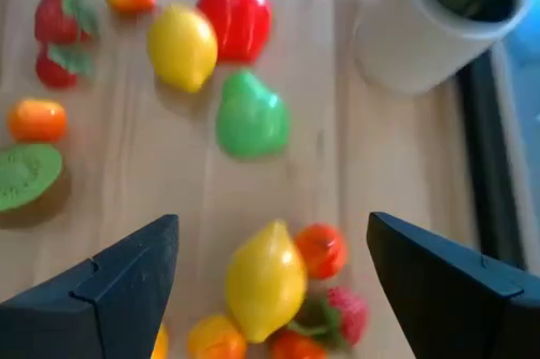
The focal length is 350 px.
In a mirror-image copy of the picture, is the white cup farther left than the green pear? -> yes
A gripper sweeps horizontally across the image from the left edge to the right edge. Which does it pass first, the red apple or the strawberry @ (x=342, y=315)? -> the red apple
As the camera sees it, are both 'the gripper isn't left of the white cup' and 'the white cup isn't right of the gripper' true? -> no
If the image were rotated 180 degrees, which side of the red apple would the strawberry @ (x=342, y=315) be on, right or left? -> left
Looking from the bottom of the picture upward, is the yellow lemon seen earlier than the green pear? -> yes
